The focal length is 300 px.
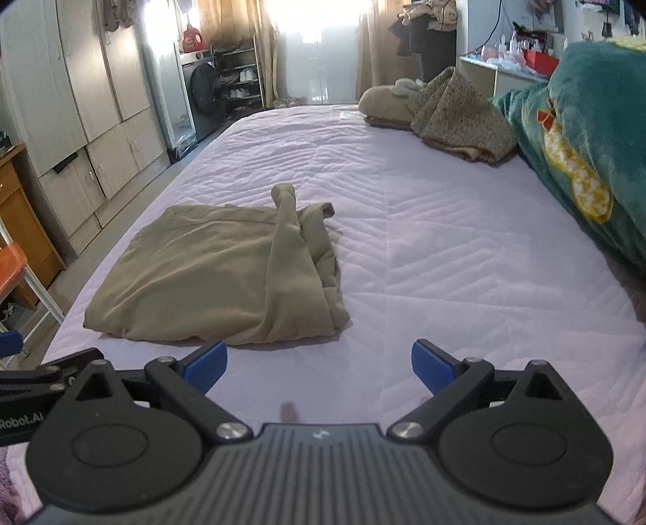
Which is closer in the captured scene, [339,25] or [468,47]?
[468,47]

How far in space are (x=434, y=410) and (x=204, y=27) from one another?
3.407 metres

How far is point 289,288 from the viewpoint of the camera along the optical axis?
24.9 cm

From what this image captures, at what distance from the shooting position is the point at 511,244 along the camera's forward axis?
336 mm

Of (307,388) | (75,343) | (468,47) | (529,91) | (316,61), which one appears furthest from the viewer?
(316,61)

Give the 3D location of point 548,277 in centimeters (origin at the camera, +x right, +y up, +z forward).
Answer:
(27.9, -1.1, 29.1)

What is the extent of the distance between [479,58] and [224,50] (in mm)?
2408

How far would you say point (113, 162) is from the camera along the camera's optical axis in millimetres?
1421

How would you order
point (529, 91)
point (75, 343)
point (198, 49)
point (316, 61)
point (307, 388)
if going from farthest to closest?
point (316, 61), point (198, 49), point (529, 91), point (75, 343), point (307, 388)

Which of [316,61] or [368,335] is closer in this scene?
[368,335]

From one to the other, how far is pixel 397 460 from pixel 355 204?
39.3 cm

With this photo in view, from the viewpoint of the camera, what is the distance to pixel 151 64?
146.8 cm

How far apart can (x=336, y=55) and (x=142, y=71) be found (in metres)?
1.862

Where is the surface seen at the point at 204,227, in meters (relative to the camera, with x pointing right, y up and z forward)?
(-0.135, 0.048, 0.332)

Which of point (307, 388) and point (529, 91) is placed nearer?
point (307, 388)

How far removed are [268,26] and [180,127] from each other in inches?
55.65

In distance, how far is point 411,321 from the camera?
270 millimetres

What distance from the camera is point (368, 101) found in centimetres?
62.6

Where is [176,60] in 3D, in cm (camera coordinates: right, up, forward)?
(-111.3, 161.6, 172.3)

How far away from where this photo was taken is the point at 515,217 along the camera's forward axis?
0.380 metres

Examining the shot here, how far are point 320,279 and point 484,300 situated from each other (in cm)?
17.2

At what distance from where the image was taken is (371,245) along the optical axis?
0.351 metres

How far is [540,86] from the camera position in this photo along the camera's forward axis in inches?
17.57
